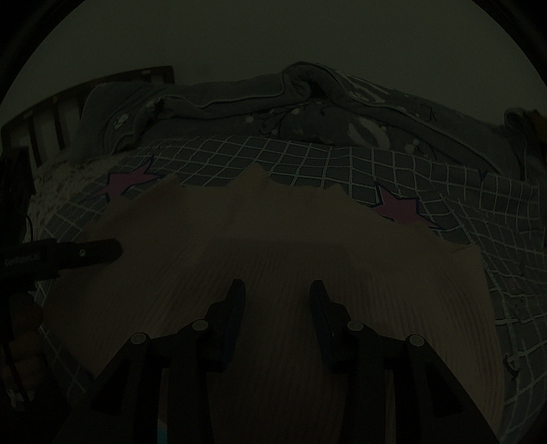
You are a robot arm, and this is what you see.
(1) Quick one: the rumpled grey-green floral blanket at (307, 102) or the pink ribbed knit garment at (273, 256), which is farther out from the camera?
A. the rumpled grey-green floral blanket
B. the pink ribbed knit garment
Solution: A
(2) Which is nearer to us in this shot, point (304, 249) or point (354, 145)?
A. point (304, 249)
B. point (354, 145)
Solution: A
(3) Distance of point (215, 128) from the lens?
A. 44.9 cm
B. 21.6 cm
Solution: A
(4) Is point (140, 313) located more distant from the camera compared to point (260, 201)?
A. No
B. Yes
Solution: A
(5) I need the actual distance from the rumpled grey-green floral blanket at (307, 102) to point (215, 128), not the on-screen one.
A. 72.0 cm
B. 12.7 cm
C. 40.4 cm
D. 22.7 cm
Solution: D
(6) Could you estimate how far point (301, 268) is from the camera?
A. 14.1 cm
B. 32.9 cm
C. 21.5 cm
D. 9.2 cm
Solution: A
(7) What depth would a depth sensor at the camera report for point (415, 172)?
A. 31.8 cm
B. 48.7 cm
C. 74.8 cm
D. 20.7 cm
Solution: A
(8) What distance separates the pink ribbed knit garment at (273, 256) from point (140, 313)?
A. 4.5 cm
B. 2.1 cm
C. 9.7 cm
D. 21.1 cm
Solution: C
